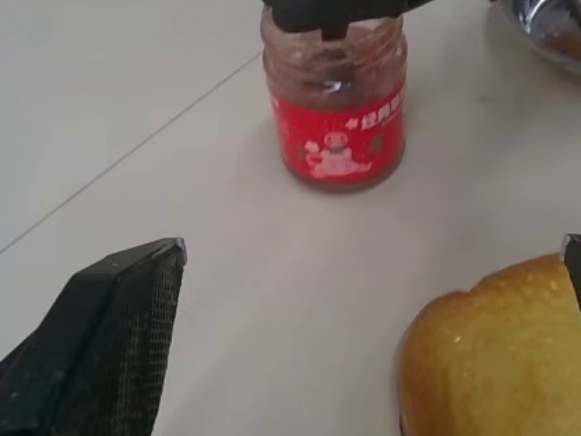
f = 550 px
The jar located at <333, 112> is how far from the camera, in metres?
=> 0.205 metres
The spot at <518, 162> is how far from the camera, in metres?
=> 0.243 metres
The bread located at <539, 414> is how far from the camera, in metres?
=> 0.159 metres
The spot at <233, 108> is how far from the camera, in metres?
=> 0.293 metres
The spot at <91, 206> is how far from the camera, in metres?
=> 0.264 metres
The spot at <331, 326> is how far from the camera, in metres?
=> 0.208 metres
